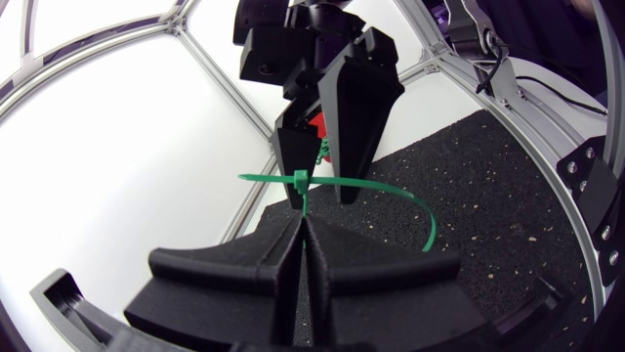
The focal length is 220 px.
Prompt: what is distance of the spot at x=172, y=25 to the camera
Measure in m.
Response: It's roughly 0.677 m from the lens.

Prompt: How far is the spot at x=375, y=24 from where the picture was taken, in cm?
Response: 59.5 cm from the camera.

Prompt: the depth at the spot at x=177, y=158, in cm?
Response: Maybe 58.5 cm.

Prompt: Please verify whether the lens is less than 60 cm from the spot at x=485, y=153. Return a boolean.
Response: True

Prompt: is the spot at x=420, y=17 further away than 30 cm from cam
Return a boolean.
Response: True

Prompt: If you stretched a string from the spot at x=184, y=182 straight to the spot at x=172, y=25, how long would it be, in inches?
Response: They're about 25.9 in apart.

